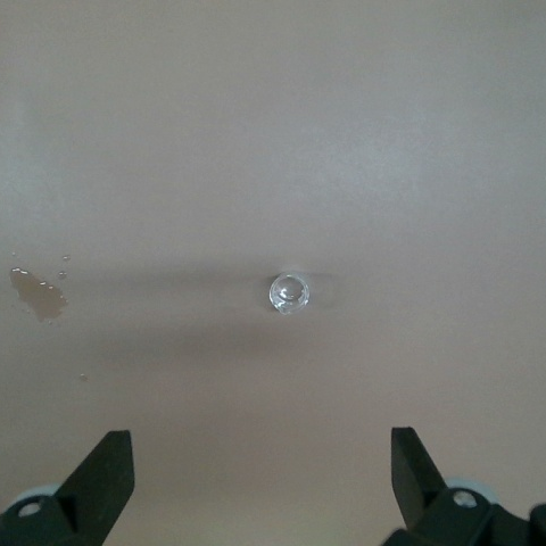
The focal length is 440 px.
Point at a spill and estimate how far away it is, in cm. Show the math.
Pixel: (46, 300)
Opposite edges: (15, 268), (58, 314)
Apparent span = sqrt((58 - 15)**2 + (314 - 268)**2) = 63 px
Real span ~ 9.0 cm
Depth = focal length * real span / apparent span = 440 * 9.0 / 63 = 62.9 cm
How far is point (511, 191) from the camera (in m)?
0.595
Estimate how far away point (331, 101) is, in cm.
58.1
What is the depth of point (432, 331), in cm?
62.9
